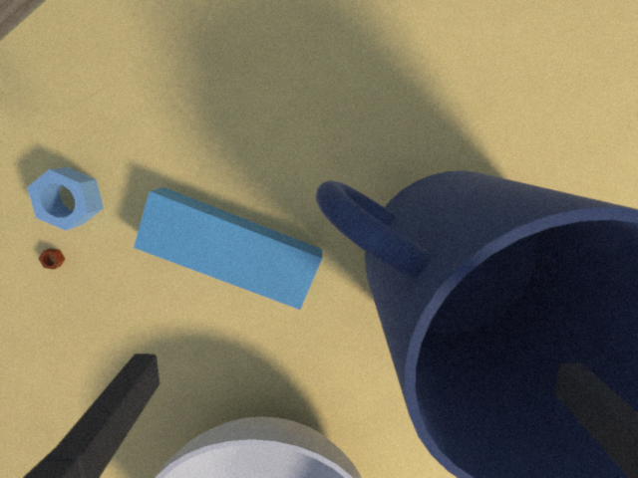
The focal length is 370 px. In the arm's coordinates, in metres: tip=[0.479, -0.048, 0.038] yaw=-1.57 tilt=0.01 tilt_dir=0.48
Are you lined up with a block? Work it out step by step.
Block: pixel (227, 247)
Spot straight below the gripper: (341, 260)
Offset right in the image ≈ -0.056 m
Offset up in the image ≈ 0.011 m
Image right, in the arm's axes = (cos(yaw), sin(yaw)) = (cos(-1.57), sin(-1.57)) = (0.001, -1.000)
Image up, in the arm's axes = (-sin(yaw), cos(yaw)) = (1.000, 0.001)
Move = offset right × image right + offset up × image up = -0.056 × (0.001, -1.000) + 0.011 × (1.000, 0.001) = (0.011, 0.056) m
Goal = tip + move = (0.479, -0.048) + (0.011, 0.056) = (0.490, 0.008) m
Distance to move = √(0.011² + 0.056²) = 0.057 m
Lined up (within 0.02 m)? 0.057 ≥ 0.02, so no
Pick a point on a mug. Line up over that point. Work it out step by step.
Mug: pixel (498, 314)
Spot straight below the gripper: (341, 260)
Offset right in the image ≈ 0.086 m
Offset up in the image ≈ -0.027 m
Image right, in the arm's axes = (cos(yaw), sin(yaw)) = (cos(-1.57), sin(-1.57)) = (0.001, -1.000)
Image up, in the arm's axes = (-sin(yaw), cos(yaw)) = (1.000, 0.001)
Move = offset right × image right + offset up × image up = 0.086 × (0.001, -1.000) + (-0.027) × (1.000, 0.001) = (-0.027, -0.086) m
Goal = tip + move = (0.479, -0.048) + (-0.027, -0.086) = (0.452, -0.134) m
Distance to move = √((-0.027)² + (-0.086)²) = 0.090 m
Lined up to begin with (within 0.02 m)? 0.090 ≥ 0.02, so no
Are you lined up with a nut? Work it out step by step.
Nut: pixel (54, 204)
Spot straight below the gripper: (341, 260)
Offset right in the image ≈ -0.144 m
Offset up in the image ≈ 0.028 m
Image right, in the arm's axes = (cos(yaw), sin(yaw)) = (cos(-1.57), sin(-1.57)) = (0.001, -1.000)
Image up, in the arm's axes = (-sin(yaw), cos(yaw)) = (1.000, 0.001)
Move = offset right × image right + offset up × image up = -0.144 × (0.001, -1.000) + 0.028 × (1.000, 0.001) = (0.028, 0.144) m
Goal = tip + move = (0.479, -0.048) + (0.028, 0.144) = (0.507, 0.096) m
Distance to move = √(0.028² + 0.144²) = 0.147 m
Lined up (within 0.02 m)? 0.147 ≥ 0.02, so no
